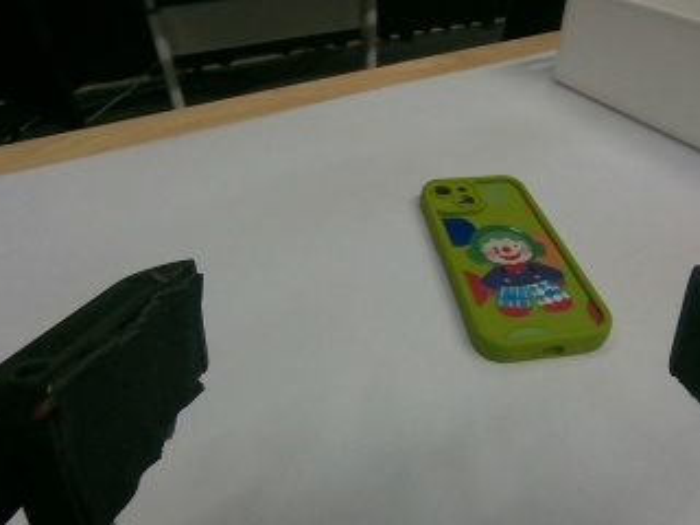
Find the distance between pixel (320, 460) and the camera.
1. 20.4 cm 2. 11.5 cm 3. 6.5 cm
1
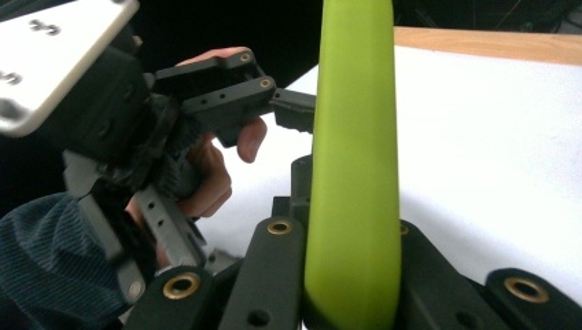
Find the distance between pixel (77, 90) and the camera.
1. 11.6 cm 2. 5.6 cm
1
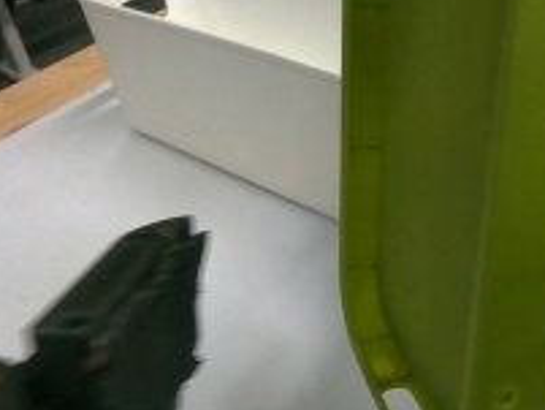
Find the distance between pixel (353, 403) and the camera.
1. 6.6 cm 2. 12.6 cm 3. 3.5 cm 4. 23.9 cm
4
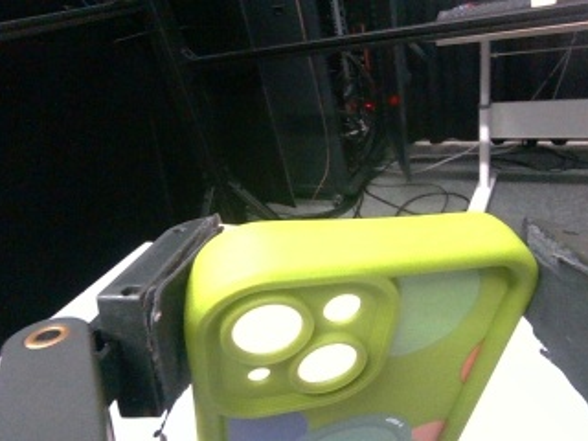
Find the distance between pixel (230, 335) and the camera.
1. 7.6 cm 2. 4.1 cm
1
